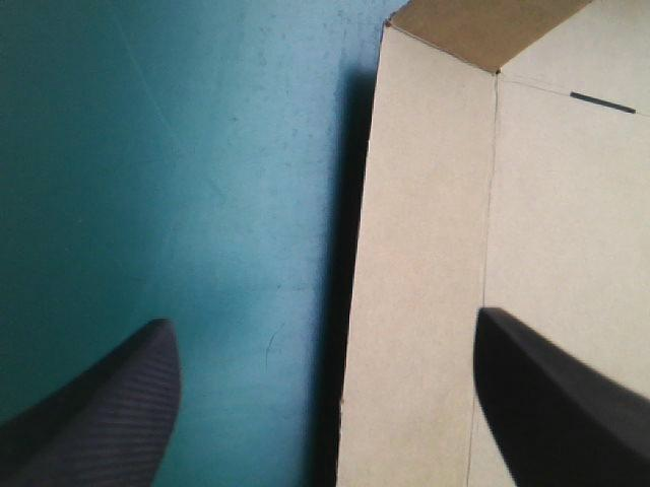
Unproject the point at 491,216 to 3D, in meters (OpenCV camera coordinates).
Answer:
(0.111, -0.001, 0.330)

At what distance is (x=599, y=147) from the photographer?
36.1cm

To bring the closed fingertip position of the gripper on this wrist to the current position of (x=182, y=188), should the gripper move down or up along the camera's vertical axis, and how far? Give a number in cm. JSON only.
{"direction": "up", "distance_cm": 4.8}

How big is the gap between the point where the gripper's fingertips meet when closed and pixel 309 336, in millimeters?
168

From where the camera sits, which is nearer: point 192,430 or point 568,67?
point 192,430

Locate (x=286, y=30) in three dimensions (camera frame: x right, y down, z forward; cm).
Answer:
(-2.0, -11.2, 29.9)

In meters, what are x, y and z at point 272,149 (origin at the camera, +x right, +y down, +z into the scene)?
(-0.028, -0.040, 0.290)

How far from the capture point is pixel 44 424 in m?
0.075

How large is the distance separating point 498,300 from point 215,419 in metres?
0.187

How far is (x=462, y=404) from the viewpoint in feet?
1.014

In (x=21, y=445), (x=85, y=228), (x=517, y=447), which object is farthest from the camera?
(x=85, y=228)

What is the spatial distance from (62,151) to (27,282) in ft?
0.219

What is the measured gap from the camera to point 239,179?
0.282 metres

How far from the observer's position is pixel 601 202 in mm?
356

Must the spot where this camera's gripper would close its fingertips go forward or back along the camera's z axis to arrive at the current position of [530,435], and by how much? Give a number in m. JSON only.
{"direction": "back", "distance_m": 0.027}

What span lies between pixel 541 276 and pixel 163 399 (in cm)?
29.1

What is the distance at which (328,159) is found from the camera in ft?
0.982

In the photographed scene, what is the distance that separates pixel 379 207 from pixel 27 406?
0.207m

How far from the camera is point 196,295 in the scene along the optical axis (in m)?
0.269

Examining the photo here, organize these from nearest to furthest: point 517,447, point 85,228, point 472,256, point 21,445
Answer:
point 21,445
point 517,447
point 85,228
point 472,256

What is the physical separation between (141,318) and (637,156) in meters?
0.354

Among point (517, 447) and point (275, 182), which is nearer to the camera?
point (517, 447)

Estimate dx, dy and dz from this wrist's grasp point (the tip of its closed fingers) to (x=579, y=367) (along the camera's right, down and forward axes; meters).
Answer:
(0.044, -0.005, -0.031)

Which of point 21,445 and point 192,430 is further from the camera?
point 192,430

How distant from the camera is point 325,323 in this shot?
28.8 cm

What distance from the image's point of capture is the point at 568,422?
0.080 meters

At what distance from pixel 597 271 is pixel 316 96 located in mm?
228
